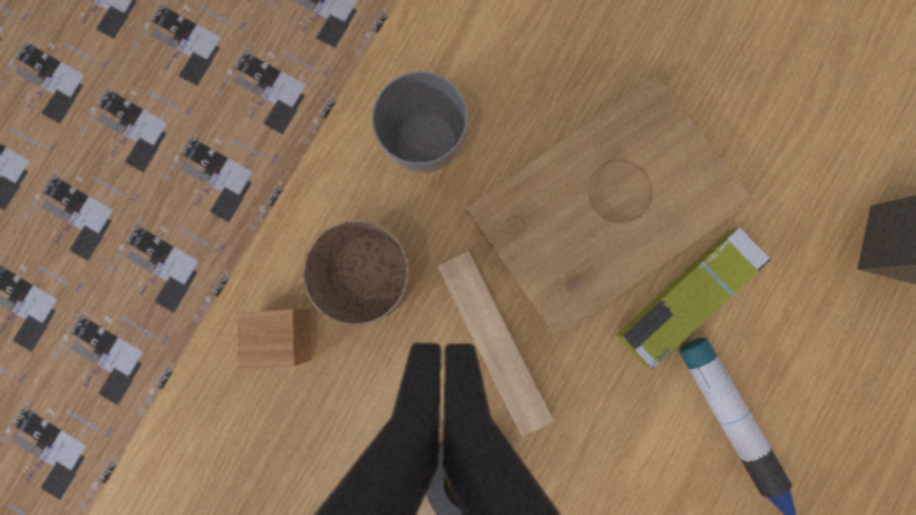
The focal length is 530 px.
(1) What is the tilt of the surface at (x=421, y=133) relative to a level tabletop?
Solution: about 0 degrees
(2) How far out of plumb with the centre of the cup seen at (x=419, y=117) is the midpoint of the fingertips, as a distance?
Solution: about 12 cm
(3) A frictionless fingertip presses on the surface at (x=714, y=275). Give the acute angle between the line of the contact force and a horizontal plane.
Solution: about 90 degrees
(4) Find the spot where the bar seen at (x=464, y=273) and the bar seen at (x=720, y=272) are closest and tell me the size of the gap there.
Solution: about 6 cm
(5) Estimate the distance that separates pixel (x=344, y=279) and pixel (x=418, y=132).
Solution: about 11 cm
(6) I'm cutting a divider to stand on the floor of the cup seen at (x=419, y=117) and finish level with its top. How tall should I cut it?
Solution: about 4 cm
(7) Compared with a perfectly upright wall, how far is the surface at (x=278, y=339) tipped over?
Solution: about 90 degrees
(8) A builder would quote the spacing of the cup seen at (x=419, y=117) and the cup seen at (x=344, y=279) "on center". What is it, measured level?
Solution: about 10 cm
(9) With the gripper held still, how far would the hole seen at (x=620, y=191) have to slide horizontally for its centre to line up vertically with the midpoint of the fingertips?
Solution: about 13 cm
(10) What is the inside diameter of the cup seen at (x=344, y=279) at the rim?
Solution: about 6 cm
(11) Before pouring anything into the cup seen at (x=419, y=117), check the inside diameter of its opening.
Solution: about 5 cm
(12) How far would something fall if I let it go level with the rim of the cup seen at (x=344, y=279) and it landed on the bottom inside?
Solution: about 4 cm
